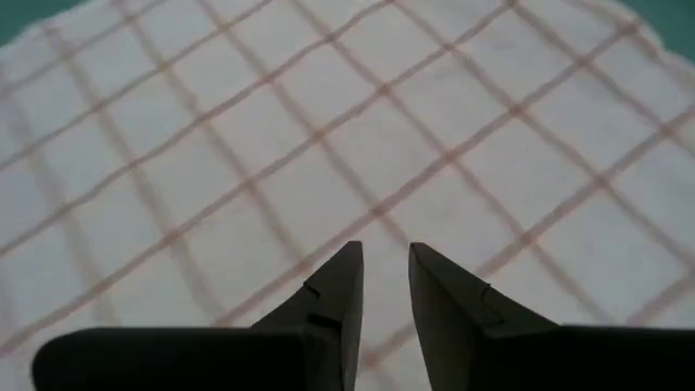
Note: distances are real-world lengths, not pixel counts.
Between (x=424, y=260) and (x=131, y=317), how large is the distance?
0.719 ft

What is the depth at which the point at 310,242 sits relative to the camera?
224 mm

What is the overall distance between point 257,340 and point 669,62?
31.0 cm

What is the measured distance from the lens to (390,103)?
249 millimetres

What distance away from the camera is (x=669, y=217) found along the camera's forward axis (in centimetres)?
19.9

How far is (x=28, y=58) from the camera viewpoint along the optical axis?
0.317 m

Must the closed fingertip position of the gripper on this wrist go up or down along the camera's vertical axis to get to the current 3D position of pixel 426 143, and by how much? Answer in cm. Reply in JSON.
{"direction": "up", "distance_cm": 5.4}

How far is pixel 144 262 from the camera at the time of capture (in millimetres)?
237

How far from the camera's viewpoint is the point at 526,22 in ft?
0.839

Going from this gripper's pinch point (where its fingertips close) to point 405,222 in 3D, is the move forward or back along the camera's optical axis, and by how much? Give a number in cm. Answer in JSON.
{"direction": "forward", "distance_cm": 11.1}

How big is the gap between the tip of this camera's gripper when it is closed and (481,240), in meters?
0.121

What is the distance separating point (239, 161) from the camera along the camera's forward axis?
25.1 centimetres

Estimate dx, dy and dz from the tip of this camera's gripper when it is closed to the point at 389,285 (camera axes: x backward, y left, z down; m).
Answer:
(-0.100, -0.011, 0.033)

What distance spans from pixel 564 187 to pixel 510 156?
3.6 centimetres

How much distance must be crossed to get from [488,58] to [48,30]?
0.390m

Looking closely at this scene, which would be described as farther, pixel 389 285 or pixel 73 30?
pixel 73 30

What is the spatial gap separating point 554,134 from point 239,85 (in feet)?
0.745

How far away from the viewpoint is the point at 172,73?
28.6 centimetres

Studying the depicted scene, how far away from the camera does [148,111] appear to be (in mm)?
278

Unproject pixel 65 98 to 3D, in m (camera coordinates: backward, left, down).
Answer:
(-0.295, 0.243, -0.084)

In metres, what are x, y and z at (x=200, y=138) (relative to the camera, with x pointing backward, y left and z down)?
(-0.262, 0.114, -0.044)

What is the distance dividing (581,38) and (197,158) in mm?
287

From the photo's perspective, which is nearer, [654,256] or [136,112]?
[654,256]

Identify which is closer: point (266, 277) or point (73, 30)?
point (266, 277)

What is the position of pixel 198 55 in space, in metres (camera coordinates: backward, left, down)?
(-0.288, 0.128, -0.117)
